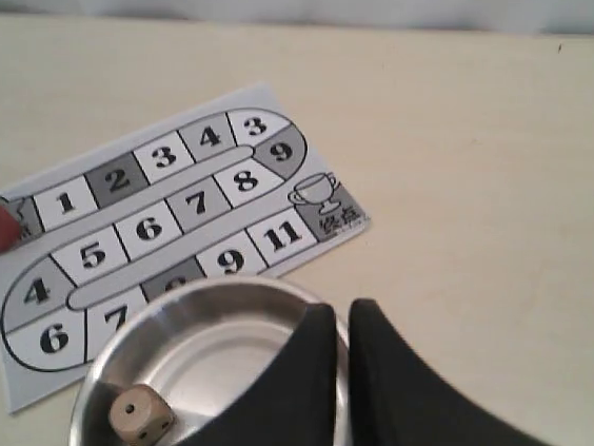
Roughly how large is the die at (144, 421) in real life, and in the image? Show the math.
Real span ≈ 3.8 cm
Edges: (120, 394), (159, 438)
Apparent span = sqrt((159 - 120)^2 + (438 - 394)^2) = 59 px
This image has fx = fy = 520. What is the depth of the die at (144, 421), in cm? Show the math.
Depth = focal length * real span / apparent span = 520 * 3.8 / 59 = 33.5 cm
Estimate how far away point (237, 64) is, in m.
0.557
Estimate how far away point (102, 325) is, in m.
0.391
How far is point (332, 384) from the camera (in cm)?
9.5
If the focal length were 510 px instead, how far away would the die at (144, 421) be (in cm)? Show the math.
Depth = focal length * real span / apparent span = 510 * 3.8 / 59 = 32.8 cm
